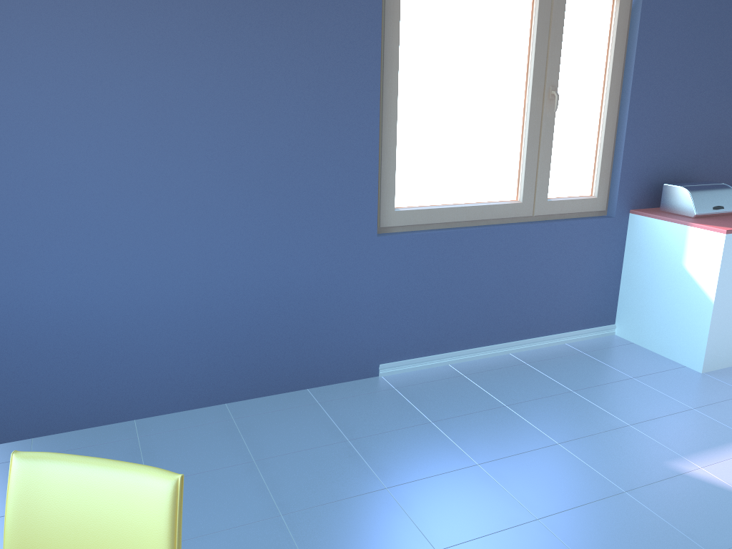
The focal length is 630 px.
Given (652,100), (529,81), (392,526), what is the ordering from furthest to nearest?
(652,100)
(529,81)
(392,526)

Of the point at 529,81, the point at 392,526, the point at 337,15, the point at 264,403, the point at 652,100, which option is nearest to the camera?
the point at 392,526

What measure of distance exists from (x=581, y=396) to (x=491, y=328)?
0.60 metres

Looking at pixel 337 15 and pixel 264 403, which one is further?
pixel 264 403

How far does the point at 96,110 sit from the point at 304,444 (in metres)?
1.50

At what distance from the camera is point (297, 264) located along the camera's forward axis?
2.83 metres

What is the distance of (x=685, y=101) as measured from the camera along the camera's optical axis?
140 inches

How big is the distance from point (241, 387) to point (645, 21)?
2.74 metres

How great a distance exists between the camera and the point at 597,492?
2.26 m

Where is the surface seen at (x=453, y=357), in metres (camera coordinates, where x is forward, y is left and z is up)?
(3.32, -0.46, -0.43)

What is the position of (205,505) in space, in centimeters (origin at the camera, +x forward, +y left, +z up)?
(216, 55, -78)

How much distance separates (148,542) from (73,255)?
1611mm

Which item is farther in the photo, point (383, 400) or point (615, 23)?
point (615, 23)

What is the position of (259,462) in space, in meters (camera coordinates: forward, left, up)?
(2.41, 0.40, -0.71)

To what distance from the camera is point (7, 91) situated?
221cm

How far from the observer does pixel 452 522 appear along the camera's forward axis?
209 centimetres

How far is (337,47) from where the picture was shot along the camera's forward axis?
2.65m

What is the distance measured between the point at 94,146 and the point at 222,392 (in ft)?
3.86

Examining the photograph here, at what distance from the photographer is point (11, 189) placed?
2.30 meters

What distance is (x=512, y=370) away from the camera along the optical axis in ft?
10.7

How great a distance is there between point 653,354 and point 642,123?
1269mm

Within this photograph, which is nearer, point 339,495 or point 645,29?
point 339,495

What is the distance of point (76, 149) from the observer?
235 centimetres
